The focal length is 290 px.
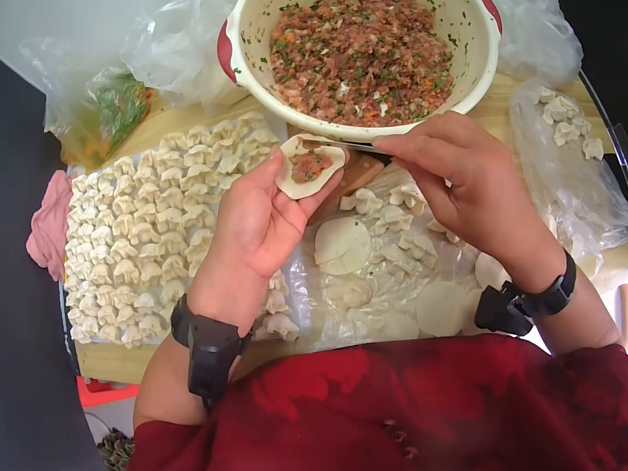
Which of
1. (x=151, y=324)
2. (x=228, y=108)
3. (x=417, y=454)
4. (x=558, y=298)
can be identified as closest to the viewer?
(x=417, y=454)

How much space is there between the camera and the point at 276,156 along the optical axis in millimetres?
253

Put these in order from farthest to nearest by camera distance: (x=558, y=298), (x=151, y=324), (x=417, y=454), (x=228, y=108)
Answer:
(x=228, y=108) > (x=151, y=324) > (x=558, y=298) > (x=417, y=454)

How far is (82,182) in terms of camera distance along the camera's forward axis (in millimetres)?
394

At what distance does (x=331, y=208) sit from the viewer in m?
0.343

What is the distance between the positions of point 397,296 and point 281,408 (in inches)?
7.59

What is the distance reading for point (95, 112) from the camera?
37.3 cm

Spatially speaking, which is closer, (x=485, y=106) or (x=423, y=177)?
(x=423, y=177)

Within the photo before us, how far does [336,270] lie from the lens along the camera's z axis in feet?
1.114

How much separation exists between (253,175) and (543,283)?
0.259 metres

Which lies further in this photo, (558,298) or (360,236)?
(360,236)

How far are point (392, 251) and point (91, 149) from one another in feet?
1.842

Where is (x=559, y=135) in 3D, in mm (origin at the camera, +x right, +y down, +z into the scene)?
(384, -163, 312)

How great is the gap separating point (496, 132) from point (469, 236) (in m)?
0.262

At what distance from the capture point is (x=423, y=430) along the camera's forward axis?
6.43 inches

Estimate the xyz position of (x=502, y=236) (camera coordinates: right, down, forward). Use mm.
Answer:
(131, 0, 171)

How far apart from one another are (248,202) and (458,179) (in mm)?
154

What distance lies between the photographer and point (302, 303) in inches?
12.62

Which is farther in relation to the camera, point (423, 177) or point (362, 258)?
point (362, 258)

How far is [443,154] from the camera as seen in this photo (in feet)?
0.553

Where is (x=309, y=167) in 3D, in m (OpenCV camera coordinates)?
(-0.004, -0.062, 0.257)

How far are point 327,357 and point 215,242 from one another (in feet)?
0.453

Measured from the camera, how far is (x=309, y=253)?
13.34 inches
